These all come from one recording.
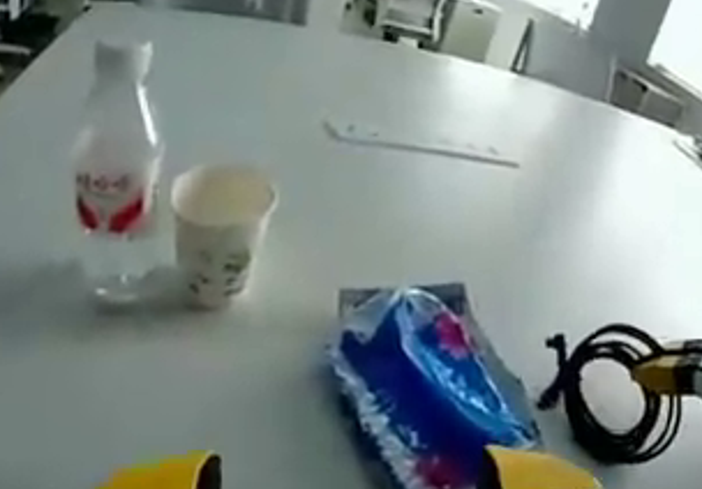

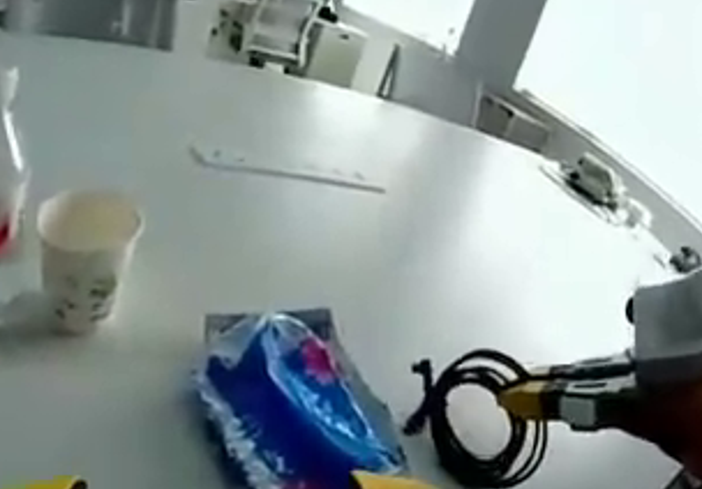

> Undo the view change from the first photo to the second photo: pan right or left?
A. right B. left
B. left
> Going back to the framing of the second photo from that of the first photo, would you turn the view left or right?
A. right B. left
A. right
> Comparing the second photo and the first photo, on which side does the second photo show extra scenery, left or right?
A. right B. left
A. right
